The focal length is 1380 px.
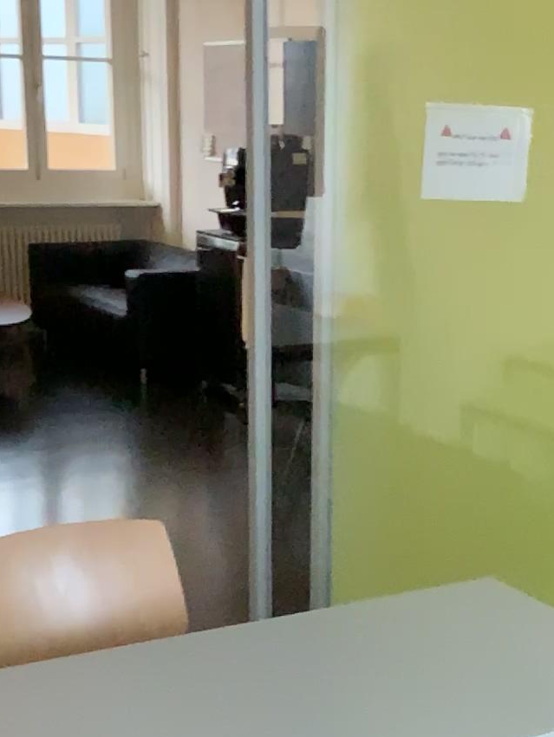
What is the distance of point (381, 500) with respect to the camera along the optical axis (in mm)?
3554

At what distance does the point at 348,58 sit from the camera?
3.29 metres

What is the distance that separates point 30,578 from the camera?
253 centimetres

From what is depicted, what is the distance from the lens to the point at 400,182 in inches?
135

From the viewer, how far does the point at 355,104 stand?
10.9ft

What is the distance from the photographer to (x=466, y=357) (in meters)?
3.59

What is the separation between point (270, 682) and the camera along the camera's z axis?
211 centimetres

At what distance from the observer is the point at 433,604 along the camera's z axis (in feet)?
8.07

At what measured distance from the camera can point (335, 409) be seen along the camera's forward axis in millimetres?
3443
